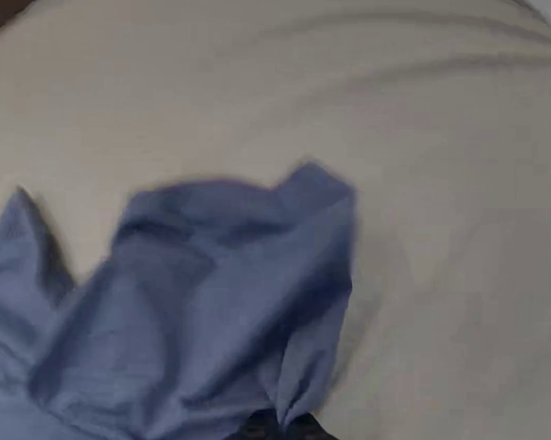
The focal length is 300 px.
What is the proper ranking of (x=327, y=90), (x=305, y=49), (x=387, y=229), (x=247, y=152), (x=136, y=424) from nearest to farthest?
(x=136, y=424), (x=387, y=229), (x=247, y=152), (x=327, y=90), (x=305, y=49)

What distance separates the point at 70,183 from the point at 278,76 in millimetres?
188

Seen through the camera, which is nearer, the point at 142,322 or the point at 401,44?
the point at 142,322

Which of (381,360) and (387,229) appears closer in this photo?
(381,360)

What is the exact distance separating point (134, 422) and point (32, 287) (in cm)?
12.2

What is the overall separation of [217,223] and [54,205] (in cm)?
14.9

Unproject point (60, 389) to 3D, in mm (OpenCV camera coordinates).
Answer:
(-140, 97, 134)

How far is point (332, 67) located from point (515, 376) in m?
0.272

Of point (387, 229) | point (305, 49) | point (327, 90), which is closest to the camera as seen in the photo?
point (387, 229)

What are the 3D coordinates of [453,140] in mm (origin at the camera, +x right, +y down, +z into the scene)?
(136, -69, 204)

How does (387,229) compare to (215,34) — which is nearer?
(387,229)

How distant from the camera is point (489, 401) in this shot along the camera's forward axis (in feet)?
0.399

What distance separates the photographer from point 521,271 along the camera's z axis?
0.157 m

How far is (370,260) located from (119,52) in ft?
1.135

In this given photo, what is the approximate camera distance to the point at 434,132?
0.207 m

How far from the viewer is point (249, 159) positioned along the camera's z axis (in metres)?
0.199

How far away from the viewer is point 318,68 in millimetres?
240

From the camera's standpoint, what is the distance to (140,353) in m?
0.139

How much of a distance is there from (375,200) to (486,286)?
91 mm

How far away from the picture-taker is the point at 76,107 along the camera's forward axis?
252mm

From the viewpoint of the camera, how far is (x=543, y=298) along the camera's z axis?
5.79 inches

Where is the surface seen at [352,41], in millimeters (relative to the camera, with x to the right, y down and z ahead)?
(73, -181, 261)

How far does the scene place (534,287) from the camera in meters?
0.151
